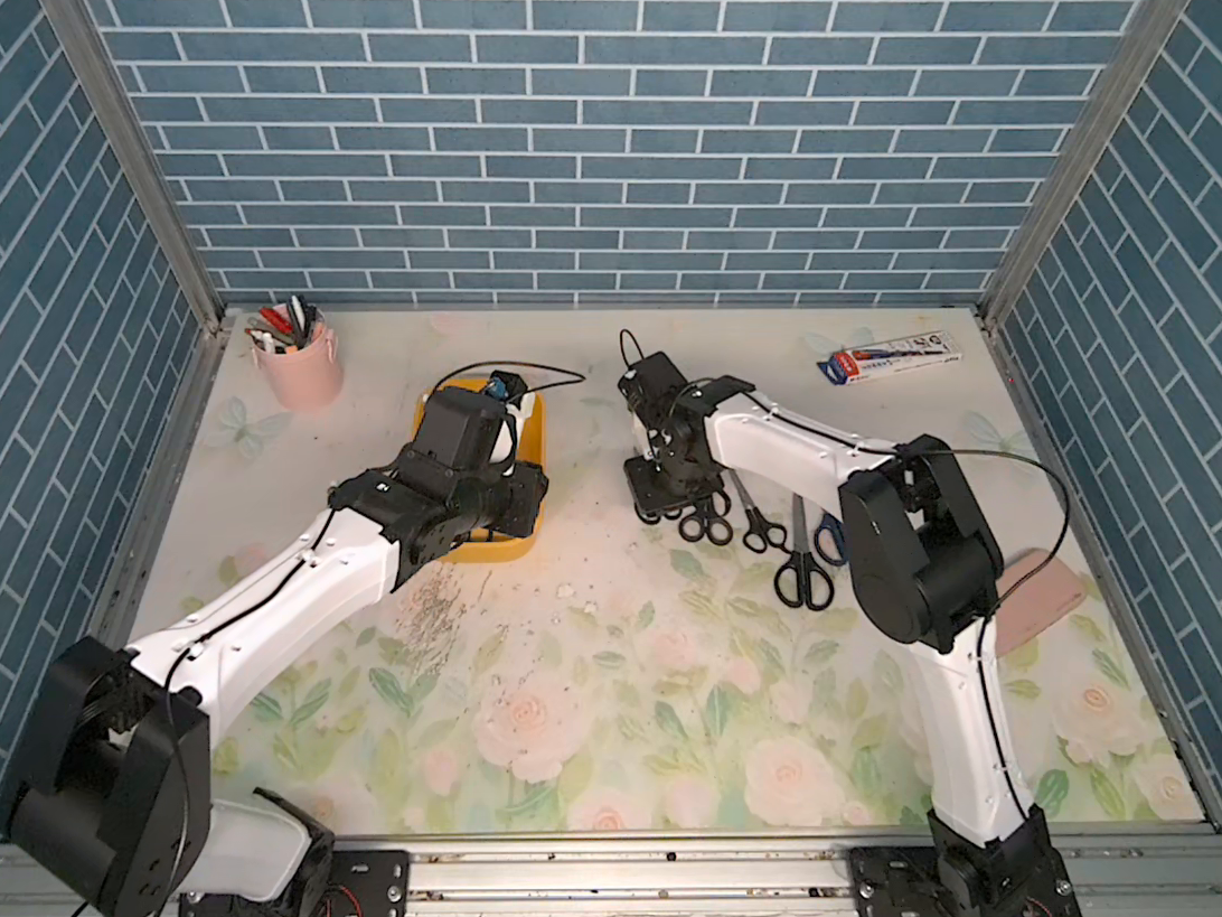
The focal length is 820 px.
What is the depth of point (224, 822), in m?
0.53
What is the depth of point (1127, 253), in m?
0.99
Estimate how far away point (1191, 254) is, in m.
0.89
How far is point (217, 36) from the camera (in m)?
0.94
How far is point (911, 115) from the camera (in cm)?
103.3
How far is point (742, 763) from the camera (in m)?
0.83
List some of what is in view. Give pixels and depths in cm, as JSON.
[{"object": "blue white toothpaste box", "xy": [901, 354], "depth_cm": 116.2}, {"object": "pink metal pen holder", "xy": [309, 380], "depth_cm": 109.2}]
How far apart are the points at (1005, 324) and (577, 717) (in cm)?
89.3
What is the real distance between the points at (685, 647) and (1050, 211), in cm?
77.3
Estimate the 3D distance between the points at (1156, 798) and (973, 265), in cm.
71.4
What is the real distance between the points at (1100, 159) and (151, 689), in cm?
116.0
